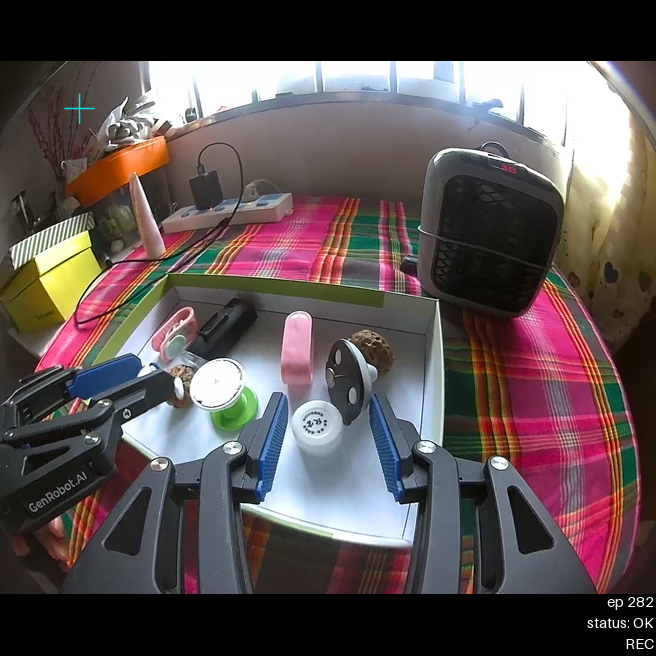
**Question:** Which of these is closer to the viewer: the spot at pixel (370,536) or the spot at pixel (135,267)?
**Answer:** Looks like the spot at pixel (370,536).

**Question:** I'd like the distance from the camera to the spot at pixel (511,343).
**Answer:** I'd say 0.171 m.

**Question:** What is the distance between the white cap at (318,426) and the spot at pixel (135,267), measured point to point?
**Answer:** Around 0.386 m, point to point.

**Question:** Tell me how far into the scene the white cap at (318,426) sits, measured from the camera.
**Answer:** Maybe 0.123 m.

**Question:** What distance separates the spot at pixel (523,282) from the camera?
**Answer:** 0.149 m.

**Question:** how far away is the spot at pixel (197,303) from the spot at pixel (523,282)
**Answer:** approx 0.286 m

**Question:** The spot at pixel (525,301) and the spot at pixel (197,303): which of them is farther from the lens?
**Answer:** That would be the spot at pixel (197,303).

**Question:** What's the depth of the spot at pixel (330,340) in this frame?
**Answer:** About 0.183 m.

